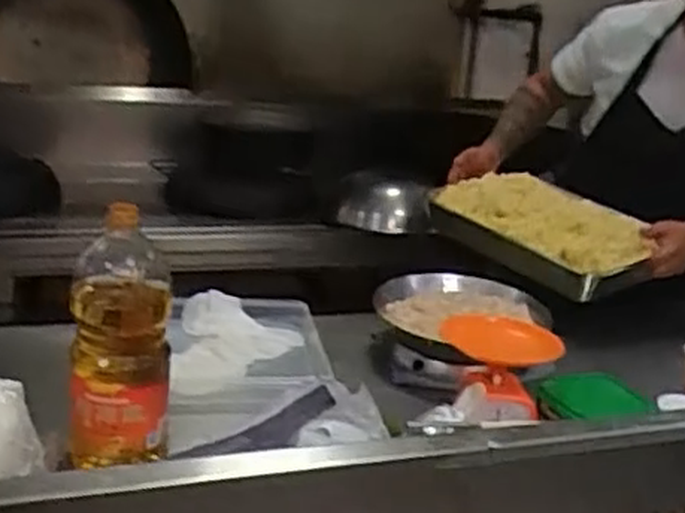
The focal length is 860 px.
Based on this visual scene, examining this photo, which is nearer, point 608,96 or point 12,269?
point 608,96

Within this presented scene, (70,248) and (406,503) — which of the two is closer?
(406,503)

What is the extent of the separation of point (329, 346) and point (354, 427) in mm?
541

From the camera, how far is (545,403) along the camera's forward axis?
1132 millimetres

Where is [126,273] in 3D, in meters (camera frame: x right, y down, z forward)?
(-0.261, 0.021, 1.052)

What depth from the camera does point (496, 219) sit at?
70.04 inches

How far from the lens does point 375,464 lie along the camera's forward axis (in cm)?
87.7

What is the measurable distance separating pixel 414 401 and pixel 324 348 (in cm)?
25.8

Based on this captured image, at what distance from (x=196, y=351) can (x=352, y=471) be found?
2.018 feet

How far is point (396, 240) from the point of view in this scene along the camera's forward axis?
2.462m

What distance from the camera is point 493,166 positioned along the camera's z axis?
207.6 centimetres

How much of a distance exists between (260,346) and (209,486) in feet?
2.138

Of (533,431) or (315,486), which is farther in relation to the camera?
(533,431)

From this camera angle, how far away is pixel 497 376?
3.785ft

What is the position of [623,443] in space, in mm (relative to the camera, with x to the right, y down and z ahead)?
(321, 214, 974)

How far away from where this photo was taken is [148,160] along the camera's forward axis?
9.502 feet

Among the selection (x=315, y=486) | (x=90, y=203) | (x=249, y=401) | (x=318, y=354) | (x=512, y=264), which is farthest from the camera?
(x=90, y=203)

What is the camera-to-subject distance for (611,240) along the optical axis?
1.648m

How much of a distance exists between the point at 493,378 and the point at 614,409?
0.528 feet

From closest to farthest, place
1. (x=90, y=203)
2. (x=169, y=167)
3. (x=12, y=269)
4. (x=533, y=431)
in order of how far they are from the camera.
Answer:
(x=533, y=431), (x=12, y=269), (x=90, y=203), (x=169, y=167)

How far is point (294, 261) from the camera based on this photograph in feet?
7.786

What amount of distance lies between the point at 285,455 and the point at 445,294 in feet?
2.609

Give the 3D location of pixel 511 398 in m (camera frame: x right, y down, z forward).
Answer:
(0.221, 0.187, 1.123)
